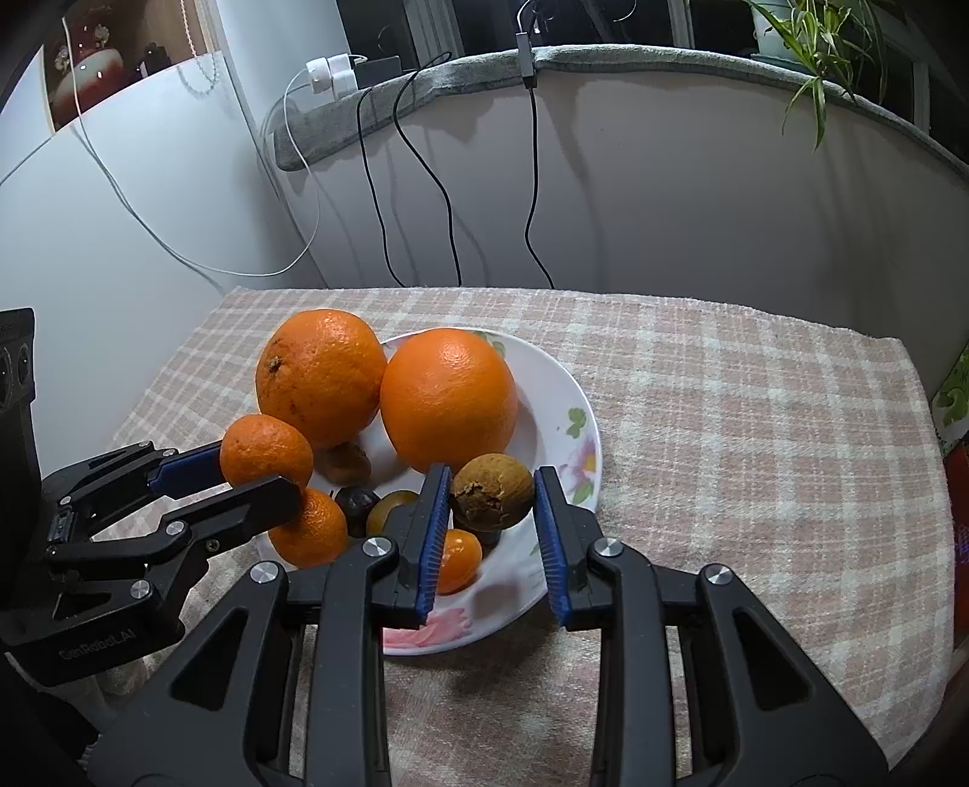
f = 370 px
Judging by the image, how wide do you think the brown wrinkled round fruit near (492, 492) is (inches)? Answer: about 1.1in
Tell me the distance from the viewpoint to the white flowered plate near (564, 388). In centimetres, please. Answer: about 17.8cm
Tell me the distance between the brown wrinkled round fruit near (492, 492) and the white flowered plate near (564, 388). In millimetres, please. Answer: about 84mm
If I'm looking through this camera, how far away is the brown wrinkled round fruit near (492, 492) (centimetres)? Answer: about 10.7cm
